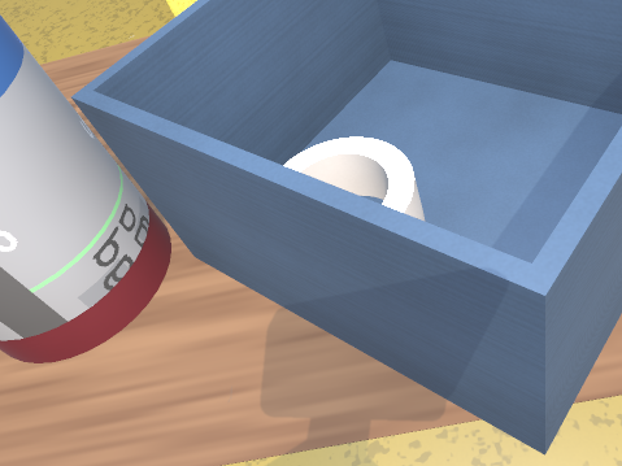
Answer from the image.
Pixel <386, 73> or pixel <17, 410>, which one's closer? Pixel <17, 410>.
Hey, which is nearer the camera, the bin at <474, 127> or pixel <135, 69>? Pixel <135, 69>.
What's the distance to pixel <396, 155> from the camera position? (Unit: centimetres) Roughly 17.3 cm.
